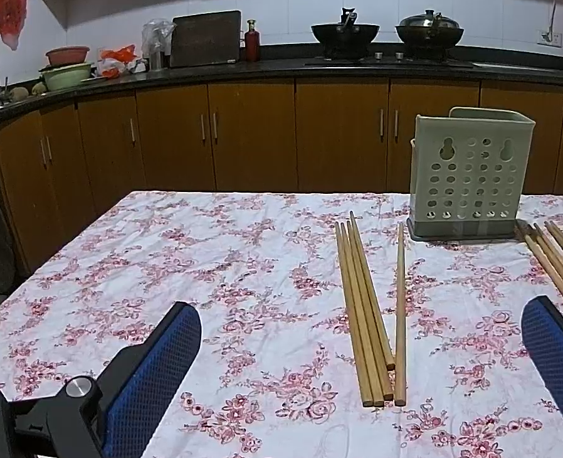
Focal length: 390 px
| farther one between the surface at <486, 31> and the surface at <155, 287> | the surface at <486, 31> |
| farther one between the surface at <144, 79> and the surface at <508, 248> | the surface at <144, 79> |
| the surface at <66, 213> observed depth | 5.6 ft |
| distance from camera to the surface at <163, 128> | 5.4 ft |
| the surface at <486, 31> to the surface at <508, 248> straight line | 6.1 ft |
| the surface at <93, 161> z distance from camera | 5.9 ft |
